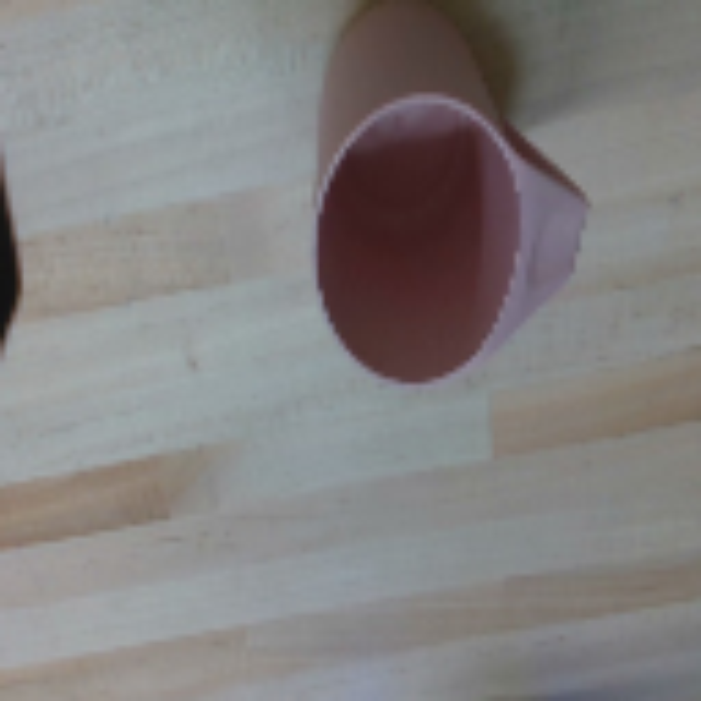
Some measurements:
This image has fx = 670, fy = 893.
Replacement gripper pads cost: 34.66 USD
distance from camera to the pink cup at (418, 243)? Use a full sentence. Answer: Judging by eye, the pink cup at (418, 243) is 306mm from the camera.
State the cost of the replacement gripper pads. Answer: 34.66 USD
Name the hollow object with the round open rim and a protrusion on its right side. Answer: It looks like a cup with a handle.
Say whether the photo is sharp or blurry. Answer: The photo is somewhat blurry and low in resolution.
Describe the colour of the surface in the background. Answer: The surface is a pale beige with some light tan strips.
